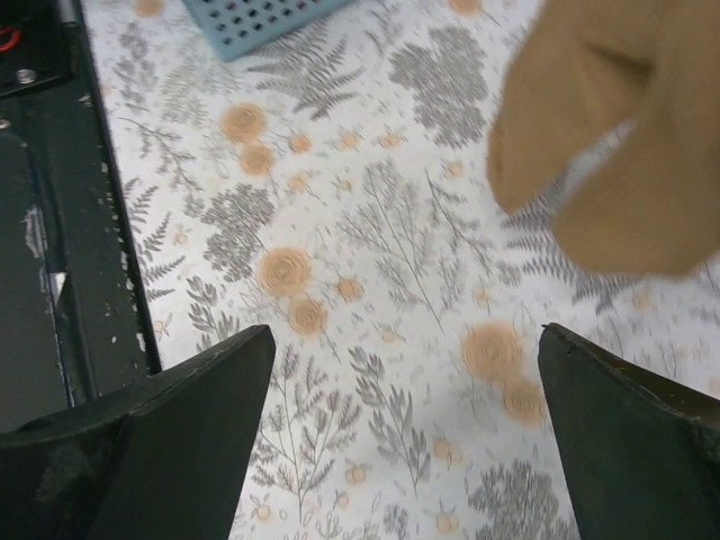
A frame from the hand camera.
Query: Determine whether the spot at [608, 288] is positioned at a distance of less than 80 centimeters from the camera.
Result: Yep
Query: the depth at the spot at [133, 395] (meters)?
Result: 0.095 meters
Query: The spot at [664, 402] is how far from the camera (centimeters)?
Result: 8.0 centimeters
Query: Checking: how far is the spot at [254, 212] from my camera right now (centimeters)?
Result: 41.4 centimeters
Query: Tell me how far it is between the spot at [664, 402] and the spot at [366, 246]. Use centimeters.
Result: 31.8 centimeters
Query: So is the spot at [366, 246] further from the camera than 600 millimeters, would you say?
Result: Nope
